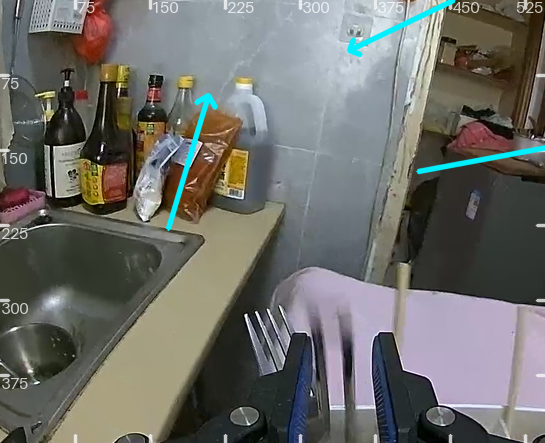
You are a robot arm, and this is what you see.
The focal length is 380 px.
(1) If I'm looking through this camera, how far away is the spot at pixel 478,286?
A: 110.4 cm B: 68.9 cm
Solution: A
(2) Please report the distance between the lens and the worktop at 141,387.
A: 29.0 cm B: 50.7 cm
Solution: A
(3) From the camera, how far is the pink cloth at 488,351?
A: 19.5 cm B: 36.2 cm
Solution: B
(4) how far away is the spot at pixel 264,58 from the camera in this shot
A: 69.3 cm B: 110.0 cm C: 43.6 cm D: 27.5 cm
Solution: A
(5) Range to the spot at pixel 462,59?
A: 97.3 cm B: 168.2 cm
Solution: B
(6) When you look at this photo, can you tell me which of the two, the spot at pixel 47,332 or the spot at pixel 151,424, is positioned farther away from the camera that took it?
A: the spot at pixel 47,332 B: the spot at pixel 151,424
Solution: A
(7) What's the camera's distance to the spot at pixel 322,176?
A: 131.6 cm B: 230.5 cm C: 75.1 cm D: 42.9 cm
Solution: C
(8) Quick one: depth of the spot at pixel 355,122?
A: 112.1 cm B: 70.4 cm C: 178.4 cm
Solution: B
